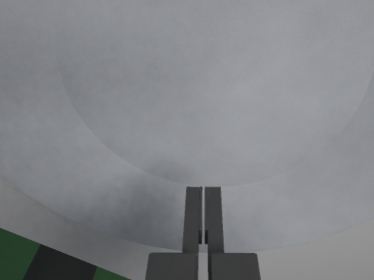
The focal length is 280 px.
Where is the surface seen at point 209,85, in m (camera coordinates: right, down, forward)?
(0.011, -0.027, 0.140)

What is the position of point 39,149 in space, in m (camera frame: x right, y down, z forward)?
(-0.083, 0.006, 0.166)

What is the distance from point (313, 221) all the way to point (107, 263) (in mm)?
205

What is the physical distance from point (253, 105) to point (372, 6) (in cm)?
6.4

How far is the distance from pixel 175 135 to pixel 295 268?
0.653ft

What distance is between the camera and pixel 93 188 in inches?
7.31

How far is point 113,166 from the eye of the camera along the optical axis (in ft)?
0.592

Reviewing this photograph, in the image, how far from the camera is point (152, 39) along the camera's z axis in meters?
0.127

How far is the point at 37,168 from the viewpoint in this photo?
17.1cm

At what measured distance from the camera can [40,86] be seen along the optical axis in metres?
0.146

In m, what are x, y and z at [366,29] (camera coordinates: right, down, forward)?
(0.076, -0.047, 0.115)

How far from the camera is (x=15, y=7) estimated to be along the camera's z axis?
0.394 feet

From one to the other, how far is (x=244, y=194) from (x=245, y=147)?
0.041 m

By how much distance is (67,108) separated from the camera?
0.156 meters

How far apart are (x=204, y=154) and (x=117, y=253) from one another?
161mm

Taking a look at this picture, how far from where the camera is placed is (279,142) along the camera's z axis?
159mm

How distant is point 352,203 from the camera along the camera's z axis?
16.8 cm
